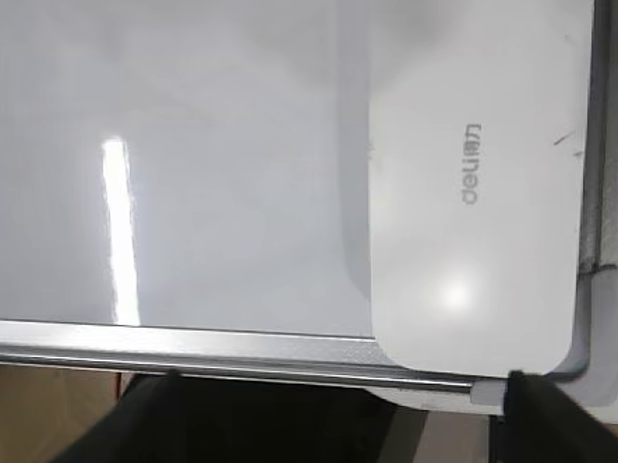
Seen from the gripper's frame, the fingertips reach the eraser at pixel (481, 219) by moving 4.3 centimetres right, 0.6 centimetres up and 8.6 centimetres forward.
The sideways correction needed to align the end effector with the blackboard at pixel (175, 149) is 5.7 centimetres left.
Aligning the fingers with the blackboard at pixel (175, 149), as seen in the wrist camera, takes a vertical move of 1.1 centimetres up.
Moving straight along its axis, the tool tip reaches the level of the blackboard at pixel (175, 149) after 15.2 centimetres.
